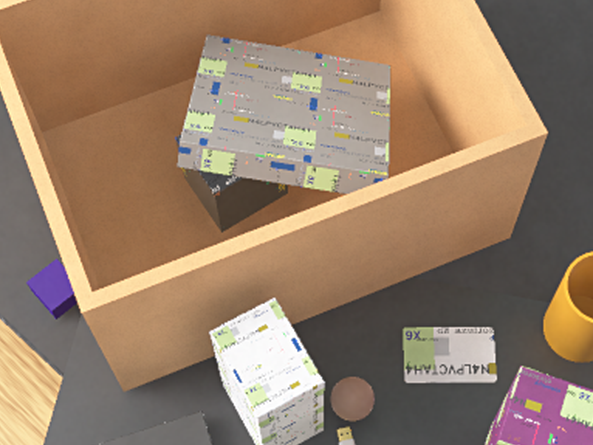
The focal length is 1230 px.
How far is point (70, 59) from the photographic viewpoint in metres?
1.17

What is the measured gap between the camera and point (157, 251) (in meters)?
1.20

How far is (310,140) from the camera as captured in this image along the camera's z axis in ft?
3.55

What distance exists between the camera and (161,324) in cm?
103.7

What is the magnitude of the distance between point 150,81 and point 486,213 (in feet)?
1.23

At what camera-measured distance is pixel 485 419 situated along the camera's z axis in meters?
1.13

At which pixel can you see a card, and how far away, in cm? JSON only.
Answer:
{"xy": [449, 355], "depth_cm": 115.6}

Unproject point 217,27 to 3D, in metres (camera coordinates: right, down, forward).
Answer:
(-0.077, -0.192, 1.214)

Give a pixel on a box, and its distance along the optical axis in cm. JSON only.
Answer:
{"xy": [270, 379], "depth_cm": 98.8}

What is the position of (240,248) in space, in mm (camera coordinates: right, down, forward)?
(-44, 21, 966)

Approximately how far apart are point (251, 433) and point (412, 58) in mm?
416

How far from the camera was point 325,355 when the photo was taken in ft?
3.80

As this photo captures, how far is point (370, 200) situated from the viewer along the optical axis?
981 millimetres

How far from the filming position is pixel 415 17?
1192mm
